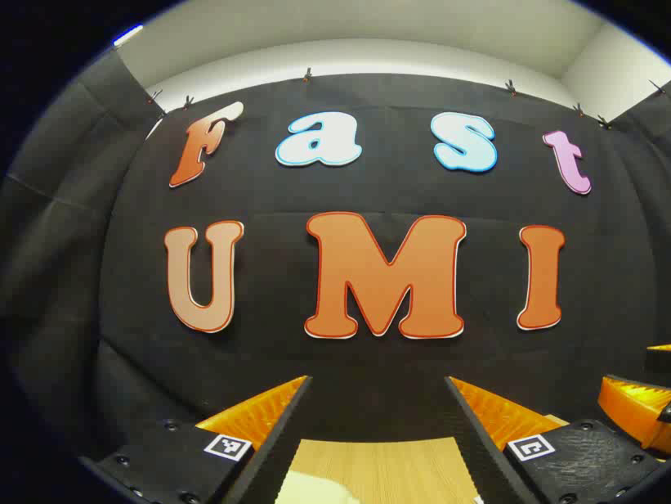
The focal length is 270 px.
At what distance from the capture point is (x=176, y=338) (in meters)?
0.540

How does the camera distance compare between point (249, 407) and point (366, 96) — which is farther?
point (366, 96)

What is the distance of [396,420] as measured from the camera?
17.42 inches

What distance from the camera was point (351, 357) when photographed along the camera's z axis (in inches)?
18.60

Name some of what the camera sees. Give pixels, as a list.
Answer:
- wooden table [411, 474]

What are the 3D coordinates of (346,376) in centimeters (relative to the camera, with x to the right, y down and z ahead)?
(1.5, 28.2, 46.9)

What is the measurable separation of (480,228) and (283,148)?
469 millimetres

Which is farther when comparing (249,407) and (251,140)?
(251,140)

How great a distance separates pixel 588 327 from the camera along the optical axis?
37.3cm

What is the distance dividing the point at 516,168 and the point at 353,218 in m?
0.407

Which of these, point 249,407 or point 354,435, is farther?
point 354,435

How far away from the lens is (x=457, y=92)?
0.519 metres

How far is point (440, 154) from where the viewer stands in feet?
1.614

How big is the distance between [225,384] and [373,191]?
1.946 feet

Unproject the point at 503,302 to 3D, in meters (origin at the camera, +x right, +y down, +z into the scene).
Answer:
(0.335, 0.111, 0.438)

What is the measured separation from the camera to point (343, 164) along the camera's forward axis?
51.6 cm

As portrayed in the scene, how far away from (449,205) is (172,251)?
64.0 cm

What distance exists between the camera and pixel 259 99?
591 mm
